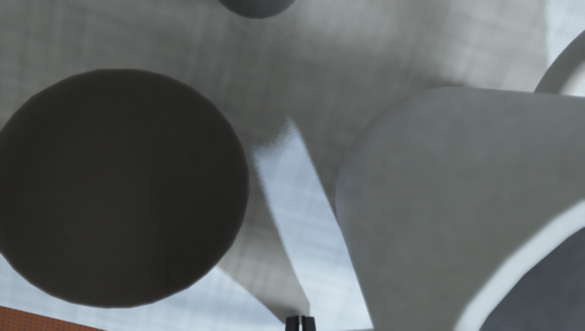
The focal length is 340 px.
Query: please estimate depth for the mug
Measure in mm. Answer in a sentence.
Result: Relative to the camera, the mug sits at a depth of 54 mm.
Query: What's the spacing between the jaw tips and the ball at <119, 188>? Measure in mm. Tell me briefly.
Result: The ball at <119, 188> lies roughly 111 mm from the fingertips.
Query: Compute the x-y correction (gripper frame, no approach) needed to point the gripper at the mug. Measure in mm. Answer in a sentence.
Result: The lateral and vertical move bringing the gripper in line with the mug is 25 mm to the right and 90 mm up.
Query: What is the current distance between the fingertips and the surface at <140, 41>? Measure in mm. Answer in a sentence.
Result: The distance separating the surface at <140, 41> from the fingertips is 131 mm.
